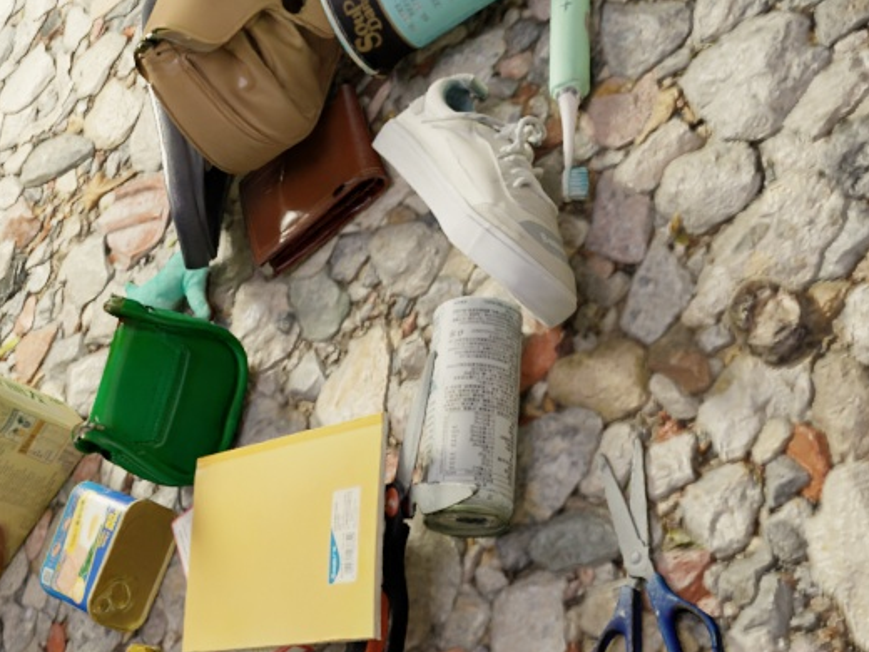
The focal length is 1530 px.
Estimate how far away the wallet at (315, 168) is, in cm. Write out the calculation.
Edges: (370, 128), (250, 249)
Physical span across the view ≈ 13.0 cm
Apparent span = √((370 - 250)² + (249 - 128)²) = 170 px
Depth = focal length × physical span / apparent span = 1530 × 13.0 / 170 = 117.0 cm
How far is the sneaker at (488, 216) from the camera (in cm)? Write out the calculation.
Edges: (410, 103), (576, 309)
Physical span across the view ≈ 17.1 cm
Apparent span = √((576 - 410)² + (309 - 103)²) = 265 px
Depth = focal length × physical span / apparent span = 1530 × 17.1 / 265 = 98.7 cm
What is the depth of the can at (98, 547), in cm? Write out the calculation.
Edges: (147, 499), (98, 624)
Physical span across the view ≈ 10.4 cm
Apparent span = √((147 - 98)² + (624 - 499)²) = 134 px
Depth = focal length × physical span / apparent span = 1530 × 10.4 / 134 = 118.7 cm
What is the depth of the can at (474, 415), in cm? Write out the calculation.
Edges: (474, 295), (462, 536)
Physical span across the view ≈ 15.3 cm
Apparent span = √((474 - 462)² + (536 - 295)²) = 241 px
Depth = focal length × physical span / apparent span = 1530 × 15.3 / 241 = 97.1 cm
